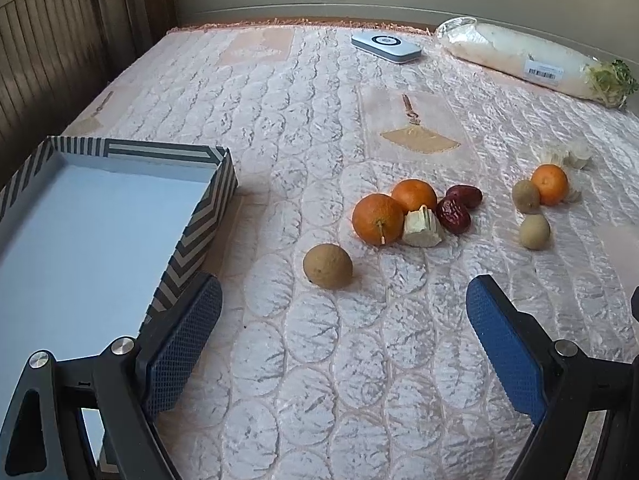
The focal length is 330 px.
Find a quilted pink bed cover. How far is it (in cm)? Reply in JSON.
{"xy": [349, 381], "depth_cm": 15.5}
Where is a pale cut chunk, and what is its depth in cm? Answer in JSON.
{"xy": [422, 228], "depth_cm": 20.1}
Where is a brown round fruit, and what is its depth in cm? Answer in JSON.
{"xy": [327, 266], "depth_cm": 18.2}
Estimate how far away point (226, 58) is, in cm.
42.7
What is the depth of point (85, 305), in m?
0.17
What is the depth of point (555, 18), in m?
0.67
